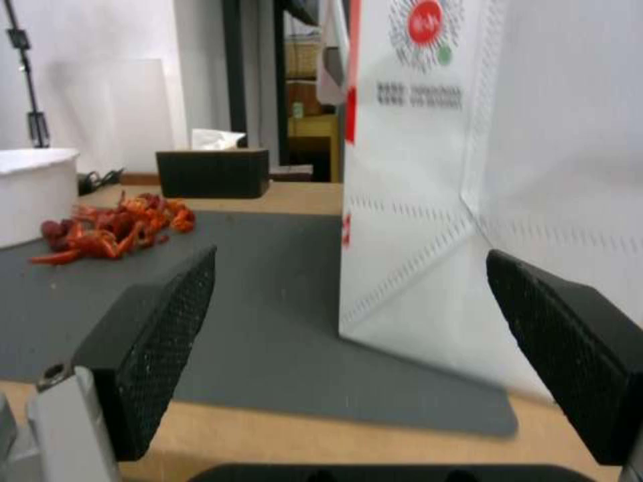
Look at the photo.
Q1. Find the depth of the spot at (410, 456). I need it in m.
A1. 0.208m

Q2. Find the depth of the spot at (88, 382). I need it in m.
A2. 0.065m

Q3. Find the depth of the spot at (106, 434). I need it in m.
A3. 0.065m

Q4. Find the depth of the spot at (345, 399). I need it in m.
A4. 0.249m

